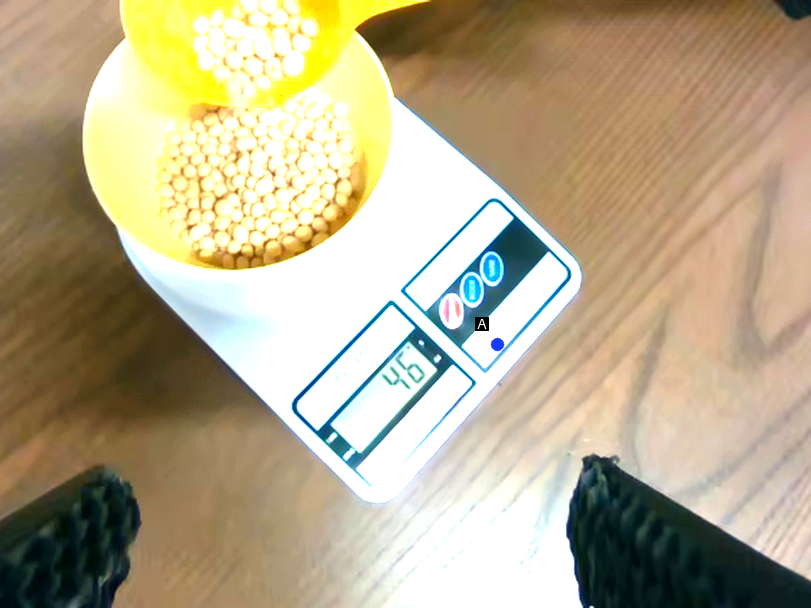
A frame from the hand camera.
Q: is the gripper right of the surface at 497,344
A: No
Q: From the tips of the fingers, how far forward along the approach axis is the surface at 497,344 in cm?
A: 15.4 cm
